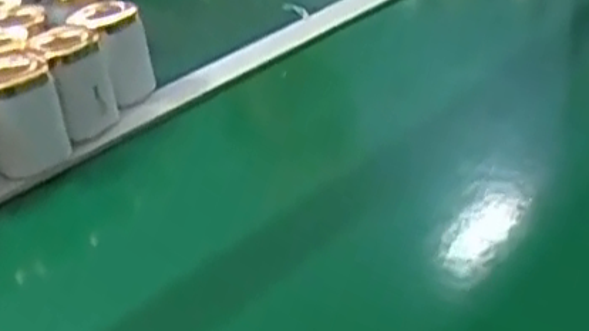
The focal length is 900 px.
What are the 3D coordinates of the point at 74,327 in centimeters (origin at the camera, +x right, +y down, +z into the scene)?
(-17.3, 12.8, 70.8)

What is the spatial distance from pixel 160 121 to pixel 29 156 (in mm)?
108

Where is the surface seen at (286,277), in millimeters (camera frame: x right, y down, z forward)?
(-5, 67, 533)

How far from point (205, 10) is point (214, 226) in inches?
10.99

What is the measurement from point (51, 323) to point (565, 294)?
0.383 meters

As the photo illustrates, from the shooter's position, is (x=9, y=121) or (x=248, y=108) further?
(x=248, y=108)

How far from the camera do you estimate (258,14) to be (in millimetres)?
906

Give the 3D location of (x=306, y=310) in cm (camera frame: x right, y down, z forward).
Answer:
(0.7, 8.6, 53.1)

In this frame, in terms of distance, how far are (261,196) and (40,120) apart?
24.5cm

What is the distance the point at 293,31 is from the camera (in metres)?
0.870

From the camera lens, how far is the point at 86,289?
0.714 meters

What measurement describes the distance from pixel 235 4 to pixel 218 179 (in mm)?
243

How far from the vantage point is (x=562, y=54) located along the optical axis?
1.117 m

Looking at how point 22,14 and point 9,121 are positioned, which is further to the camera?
point 22,14

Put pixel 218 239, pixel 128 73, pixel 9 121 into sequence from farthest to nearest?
pixel 218 239, pixel 128 73, pixel 9 121

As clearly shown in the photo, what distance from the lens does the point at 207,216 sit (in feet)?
2.580

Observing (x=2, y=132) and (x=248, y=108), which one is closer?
(x=2, y=132)

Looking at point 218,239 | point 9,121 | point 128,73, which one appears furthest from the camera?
point 218,239

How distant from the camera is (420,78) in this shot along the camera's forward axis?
1036 mm

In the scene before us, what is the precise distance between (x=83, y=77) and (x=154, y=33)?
32.0cm

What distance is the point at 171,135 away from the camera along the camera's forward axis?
72.4cm

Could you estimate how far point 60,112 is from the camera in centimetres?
65.3

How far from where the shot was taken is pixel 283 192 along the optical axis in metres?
0.854
